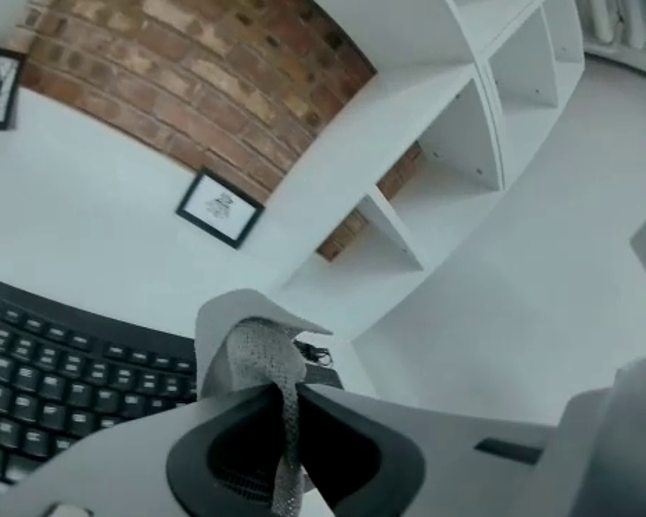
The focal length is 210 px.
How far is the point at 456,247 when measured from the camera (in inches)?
17.33

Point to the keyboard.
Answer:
(29,374)

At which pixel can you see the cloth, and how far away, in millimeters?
(248, 354), 88 millimeters

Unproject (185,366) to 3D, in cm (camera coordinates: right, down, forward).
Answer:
(-11.6, 9.2, 13.9)

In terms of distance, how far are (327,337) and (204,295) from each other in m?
0.280

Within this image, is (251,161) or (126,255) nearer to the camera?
(126,255)

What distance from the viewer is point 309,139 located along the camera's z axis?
0.492 metres

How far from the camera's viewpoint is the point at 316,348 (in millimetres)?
325

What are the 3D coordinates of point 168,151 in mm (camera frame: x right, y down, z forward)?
(-327, -249, 365)

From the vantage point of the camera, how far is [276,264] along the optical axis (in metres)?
0.327

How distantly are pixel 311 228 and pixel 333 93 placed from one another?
38.2cm

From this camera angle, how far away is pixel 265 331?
0.095m

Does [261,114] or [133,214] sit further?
[261,114]

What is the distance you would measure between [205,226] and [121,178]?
0.203 metres

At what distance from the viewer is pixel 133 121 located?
29.4cm

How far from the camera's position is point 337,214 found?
0.279m

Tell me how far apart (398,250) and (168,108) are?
598mm

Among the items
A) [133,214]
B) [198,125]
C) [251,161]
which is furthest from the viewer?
[251,161]

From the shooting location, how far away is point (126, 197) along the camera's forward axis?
269 mm
